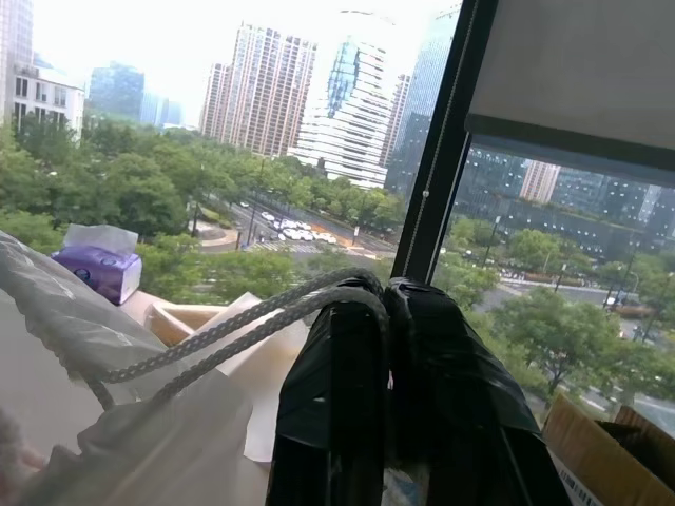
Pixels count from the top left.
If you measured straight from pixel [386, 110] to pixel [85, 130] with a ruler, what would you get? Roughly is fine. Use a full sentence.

Going straight from pixel [386, 110] to pixel [85, 130] covers 632 mm.

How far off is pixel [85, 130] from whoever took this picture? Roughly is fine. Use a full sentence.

In this image, the depth of pixel [85, 130] is roughly 877 mm.

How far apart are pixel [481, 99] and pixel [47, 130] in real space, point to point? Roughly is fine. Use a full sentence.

Measured in 3D, the distance from pixel [481, 99] to pixel [47, 130] is 868 mm.

